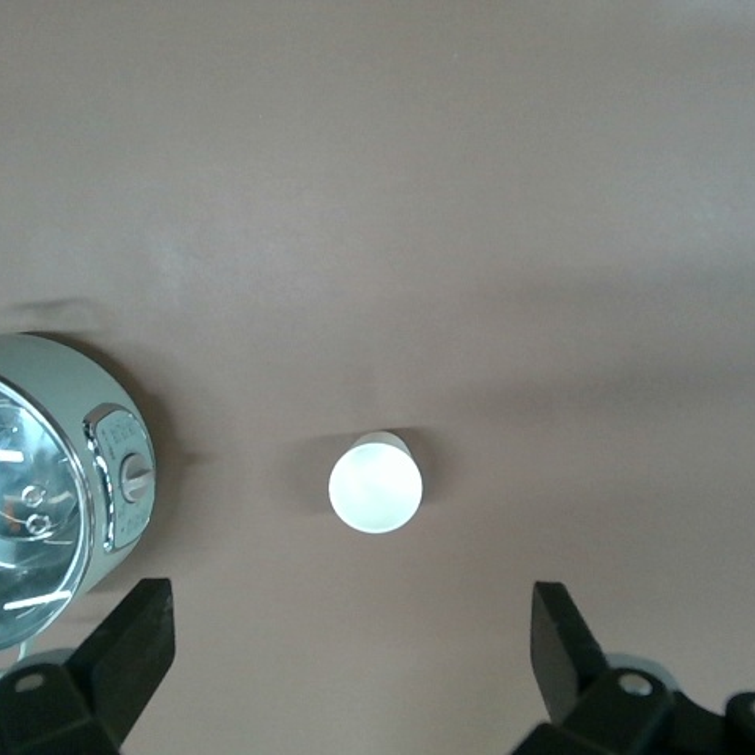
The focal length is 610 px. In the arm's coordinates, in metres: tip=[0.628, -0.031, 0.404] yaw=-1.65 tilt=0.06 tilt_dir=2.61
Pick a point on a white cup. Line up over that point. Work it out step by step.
White cup: at (376, 486)
Spot straight below the gripper: (390, 389)
Gap right in the picture ≈ -0.011 m
Gap up in the picture ≈ -0.068 m
Picture right, in the arm's axes = (cos(yaw), sin(yaw)) = (cos(-1.65), sin(-1.65)) = (-0.079, -0.997)
Picture up, in the arm's axes = (-sin(yaw), cos(yaw)) = (0.997, -0.079)
Move = gap right * picture right + gap up * picture up = -0.011 * (-0.079, -0.997) + (-0.068) * (0.997, -0.079) = (-0.067, 0.016) m
New position = tip + move = (0.628, -0.031) + (-0.067, 0.016) = (0.561, -0.015) m
Length of the move = sqrt((-0.067)^2 + 0.016^2) = 0.069 m
Lined up before moving (within 0.02 m)? 0.069 >= 0.02, so no
